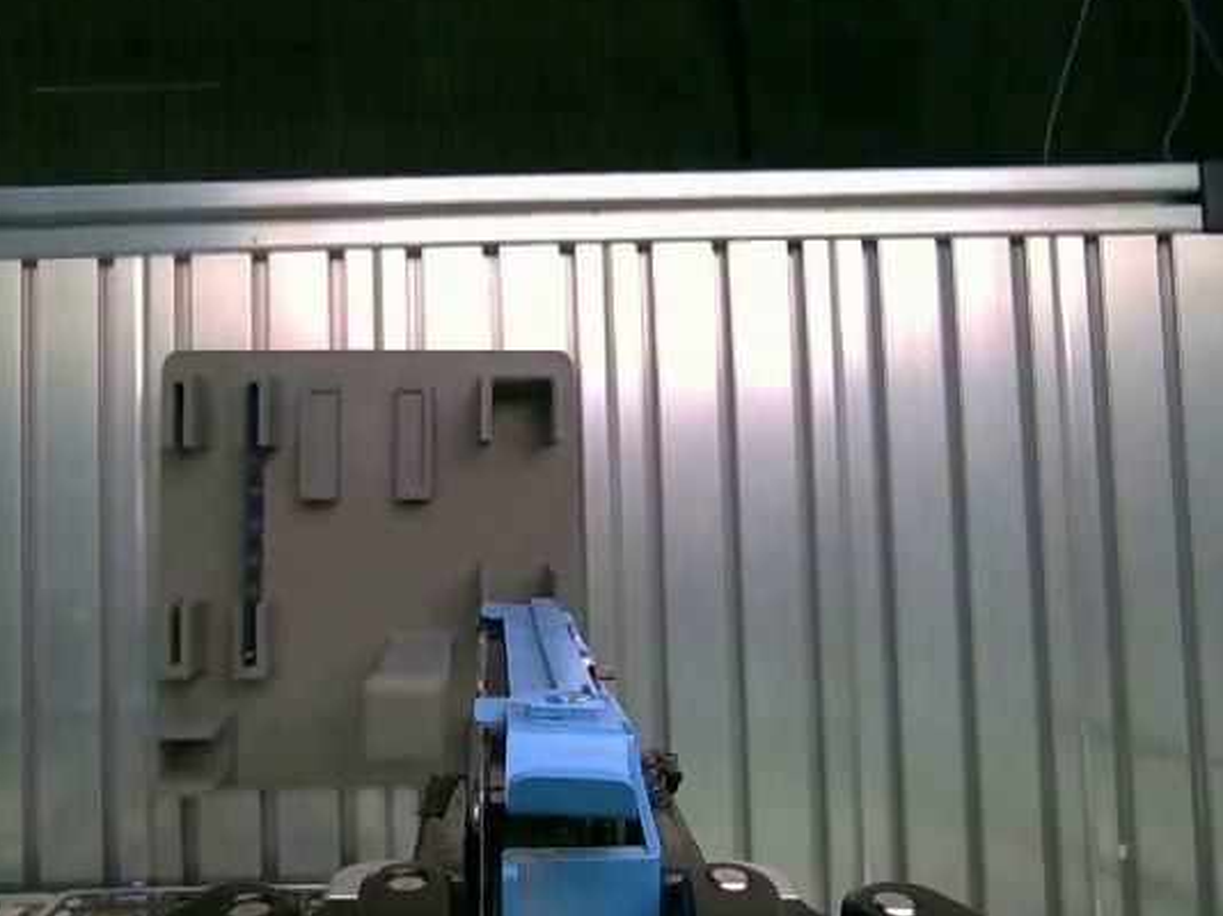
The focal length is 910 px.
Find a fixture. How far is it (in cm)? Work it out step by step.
Pixel: (369, 564)
Edge pixels: (364, 351), (369, 786)
Apparent span = sqrt((369 - 364)^2 + (786 - 351)^2) = 435 px
Physical span ≈ 21.6 cm
Depth = focal length * physical span / apparent span = 910 * 21.6 / 435 = 45.2 cm
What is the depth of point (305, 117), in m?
1.26
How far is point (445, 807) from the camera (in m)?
0.14
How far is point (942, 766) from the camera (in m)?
0.46
